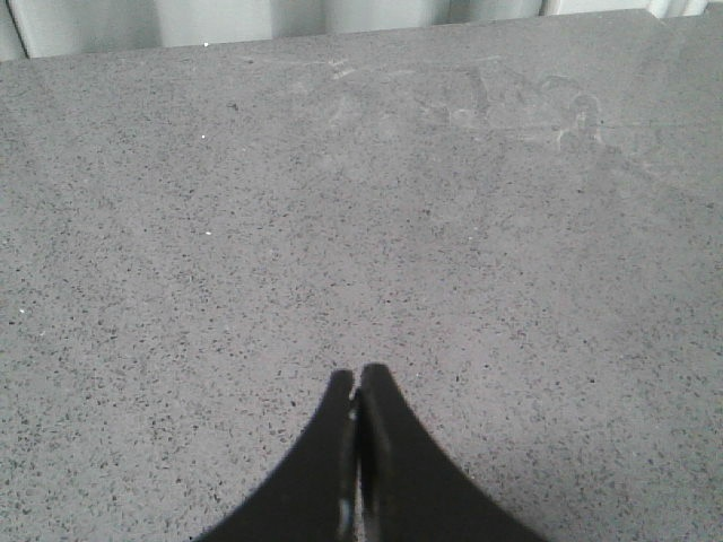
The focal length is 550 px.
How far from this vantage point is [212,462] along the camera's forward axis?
28.8 cm

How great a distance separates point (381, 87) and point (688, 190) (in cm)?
27.5

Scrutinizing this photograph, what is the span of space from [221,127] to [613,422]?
0.37 m

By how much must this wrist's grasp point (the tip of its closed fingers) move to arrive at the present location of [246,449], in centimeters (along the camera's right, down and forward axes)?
(-6.1, 6.9, 17.7)

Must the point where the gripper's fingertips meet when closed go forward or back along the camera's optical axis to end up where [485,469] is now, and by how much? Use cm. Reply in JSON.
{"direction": "forward", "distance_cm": 17.6}

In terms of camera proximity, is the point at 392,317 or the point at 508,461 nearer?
the point at 508,461

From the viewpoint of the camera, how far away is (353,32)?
23.48 inches

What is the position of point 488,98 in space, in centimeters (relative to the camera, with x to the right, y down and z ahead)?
(12.2, -14.8, 52.0)

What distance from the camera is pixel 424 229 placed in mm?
405

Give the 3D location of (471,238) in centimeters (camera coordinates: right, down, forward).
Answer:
(8.2, -1.4, 40.1)

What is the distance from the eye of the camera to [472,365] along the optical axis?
0.33 m

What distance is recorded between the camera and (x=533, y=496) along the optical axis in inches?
11.20

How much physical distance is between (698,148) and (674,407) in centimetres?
26.8

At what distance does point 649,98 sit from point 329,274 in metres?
0.37

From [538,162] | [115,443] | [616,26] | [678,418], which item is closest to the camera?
[115,443]

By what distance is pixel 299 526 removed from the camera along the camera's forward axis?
63 millimetres

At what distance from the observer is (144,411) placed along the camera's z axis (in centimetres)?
30.5

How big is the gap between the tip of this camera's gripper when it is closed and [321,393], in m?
0.21

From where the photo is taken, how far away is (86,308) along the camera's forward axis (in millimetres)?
348

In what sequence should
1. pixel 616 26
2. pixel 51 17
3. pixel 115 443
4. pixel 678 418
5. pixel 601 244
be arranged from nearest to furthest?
pixel 115 443
pixel 678 418
pixel 601 244
pixel 51 17
pixel 616 26

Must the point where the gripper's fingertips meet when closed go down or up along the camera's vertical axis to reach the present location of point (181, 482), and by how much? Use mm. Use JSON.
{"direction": "down", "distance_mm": 81}

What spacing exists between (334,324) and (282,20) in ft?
1.20

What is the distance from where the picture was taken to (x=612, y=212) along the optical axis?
426 mm

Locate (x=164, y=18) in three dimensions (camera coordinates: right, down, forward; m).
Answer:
(-0.187, -0.231, 0.542)

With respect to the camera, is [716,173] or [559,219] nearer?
[559,219]

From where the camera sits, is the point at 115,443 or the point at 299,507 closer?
the point at 299,507

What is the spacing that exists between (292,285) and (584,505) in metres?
0.21
